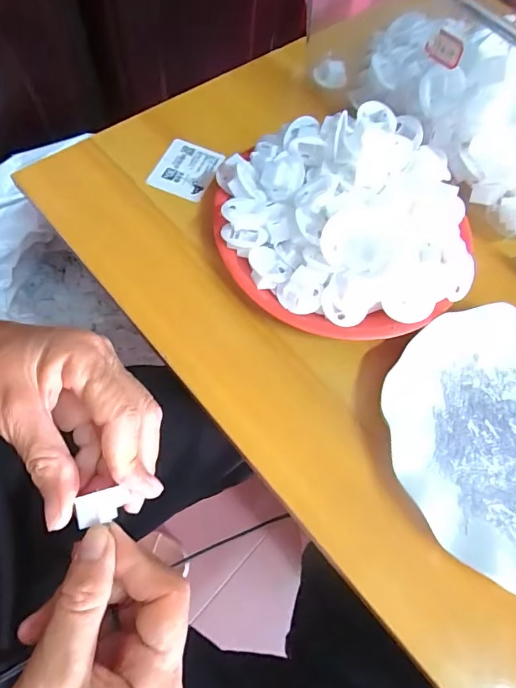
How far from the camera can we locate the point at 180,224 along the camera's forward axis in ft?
1.190

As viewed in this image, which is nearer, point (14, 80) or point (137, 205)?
point (137, 205)

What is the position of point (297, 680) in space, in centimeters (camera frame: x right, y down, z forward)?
(2.9, 24.7, 32.7)

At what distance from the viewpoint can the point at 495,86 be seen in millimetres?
323

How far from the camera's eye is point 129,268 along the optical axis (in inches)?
13.46

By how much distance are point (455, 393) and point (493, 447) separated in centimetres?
4.1

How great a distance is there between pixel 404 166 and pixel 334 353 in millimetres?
149

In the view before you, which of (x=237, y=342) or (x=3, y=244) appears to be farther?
(x=3, y=244)

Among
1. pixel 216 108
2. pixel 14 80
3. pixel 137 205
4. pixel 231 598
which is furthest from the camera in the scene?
pixel 231 598

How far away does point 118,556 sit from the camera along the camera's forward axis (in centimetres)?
20.4

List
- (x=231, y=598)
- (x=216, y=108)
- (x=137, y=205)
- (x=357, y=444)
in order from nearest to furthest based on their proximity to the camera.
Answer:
(x=357, y=444), (x=137, y=205), (x=216, y=108), (x=231, y=598)

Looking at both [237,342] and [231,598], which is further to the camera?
[231,598]

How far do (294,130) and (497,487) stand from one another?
28.3 cm

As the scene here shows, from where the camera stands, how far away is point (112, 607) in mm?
219

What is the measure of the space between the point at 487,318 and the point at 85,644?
309mm

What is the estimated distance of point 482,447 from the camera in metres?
0.291

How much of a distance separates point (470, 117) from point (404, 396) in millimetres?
219

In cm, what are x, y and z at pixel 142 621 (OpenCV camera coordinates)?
(-5.0, 11.9, 19.2)

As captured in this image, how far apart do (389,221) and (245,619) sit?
576mm

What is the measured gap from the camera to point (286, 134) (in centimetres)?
33.2

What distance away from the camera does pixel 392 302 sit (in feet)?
0.996

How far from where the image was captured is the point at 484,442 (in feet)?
0.961

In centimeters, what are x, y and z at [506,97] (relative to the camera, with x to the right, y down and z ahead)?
(19.0, -18.9, 34.2)
